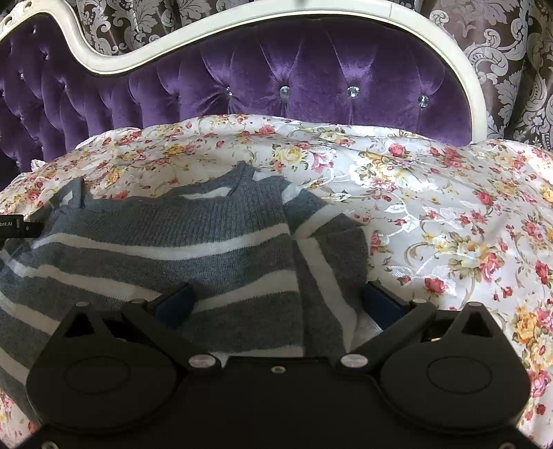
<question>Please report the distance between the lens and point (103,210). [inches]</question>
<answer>8.3 inches</answer>
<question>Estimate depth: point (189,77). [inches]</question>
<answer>13.6 inches</answer>
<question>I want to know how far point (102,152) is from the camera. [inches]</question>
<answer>14.5 inches</answer>
